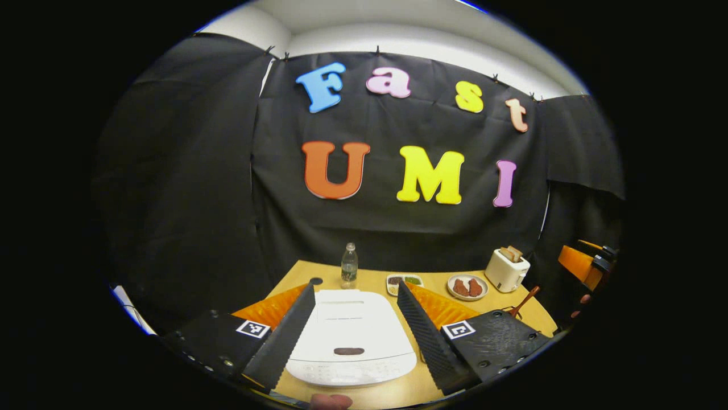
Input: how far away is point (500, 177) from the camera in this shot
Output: Approximately 75.4cm
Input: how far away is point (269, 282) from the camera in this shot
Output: Approximately 88.9cm
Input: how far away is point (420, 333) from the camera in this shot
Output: Approximately 7.9cm
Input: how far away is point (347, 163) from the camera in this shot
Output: Approximately 80.6cm
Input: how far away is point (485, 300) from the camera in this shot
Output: Approximately 50.5cm
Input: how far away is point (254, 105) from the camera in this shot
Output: Approximately 65.2cm
